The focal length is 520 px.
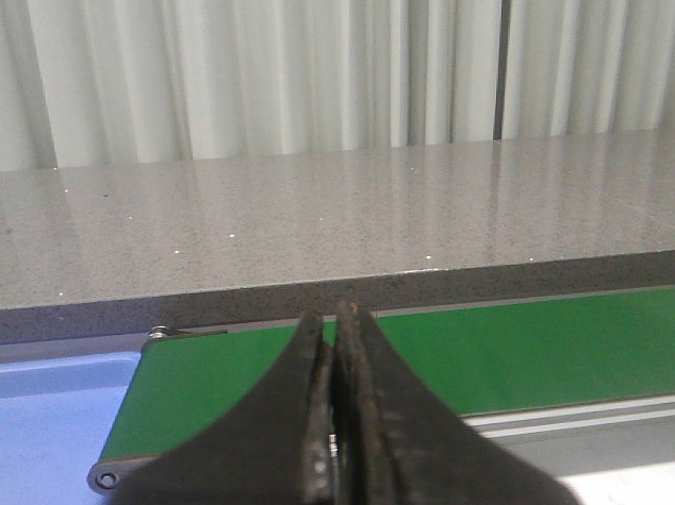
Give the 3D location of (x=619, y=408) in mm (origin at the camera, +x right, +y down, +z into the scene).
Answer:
(211, 117, 401)

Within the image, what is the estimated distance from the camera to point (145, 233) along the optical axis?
2.337ft

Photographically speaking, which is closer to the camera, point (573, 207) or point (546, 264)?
point (546, 264)

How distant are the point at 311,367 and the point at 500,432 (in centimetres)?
35.1

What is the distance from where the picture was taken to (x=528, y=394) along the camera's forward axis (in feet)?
1.34

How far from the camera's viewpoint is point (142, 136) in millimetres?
1100

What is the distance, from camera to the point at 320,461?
0.07 m

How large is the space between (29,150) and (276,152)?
0.51m

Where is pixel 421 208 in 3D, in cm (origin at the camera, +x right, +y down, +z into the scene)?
(12.2, -6.4, 75.7)

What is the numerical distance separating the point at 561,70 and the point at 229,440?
4.093ft

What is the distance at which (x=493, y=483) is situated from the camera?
0.06m

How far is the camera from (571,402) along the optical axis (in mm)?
399

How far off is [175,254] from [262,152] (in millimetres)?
564

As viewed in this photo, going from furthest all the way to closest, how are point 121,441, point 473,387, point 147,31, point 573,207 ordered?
point 147,31, point 573,207, point 473,387, point 121,441

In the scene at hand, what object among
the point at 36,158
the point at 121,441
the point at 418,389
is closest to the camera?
the point at 418,389

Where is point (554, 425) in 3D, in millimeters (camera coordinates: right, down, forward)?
(163, 130, 402)

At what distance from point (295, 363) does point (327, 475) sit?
30mm

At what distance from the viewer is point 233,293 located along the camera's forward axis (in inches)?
21.63

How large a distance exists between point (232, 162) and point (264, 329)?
0.66 m

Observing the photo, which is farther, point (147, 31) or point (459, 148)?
point (459, 148)

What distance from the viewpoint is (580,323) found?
494 millimetres

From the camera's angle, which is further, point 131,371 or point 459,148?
point 459,148

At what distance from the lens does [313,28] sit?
3.527 ft
